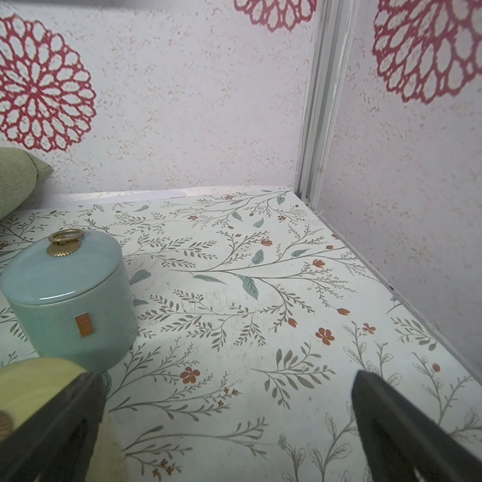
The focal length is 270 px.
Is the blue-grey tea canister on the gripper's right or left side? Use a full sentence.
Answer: In this image, the blue-grey tea canister sits on the gripper's left.
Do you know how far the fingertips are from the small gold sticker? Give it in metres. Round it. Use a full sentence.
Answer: The small gold sticker lies roughly 0.14 m from the fingertips.
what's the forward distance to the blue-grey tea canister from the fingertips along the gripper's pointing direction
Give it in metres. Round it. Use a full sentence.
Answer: The remaining forward travel before the fingers are even with the blue-grey tea canister is 0.09 m.
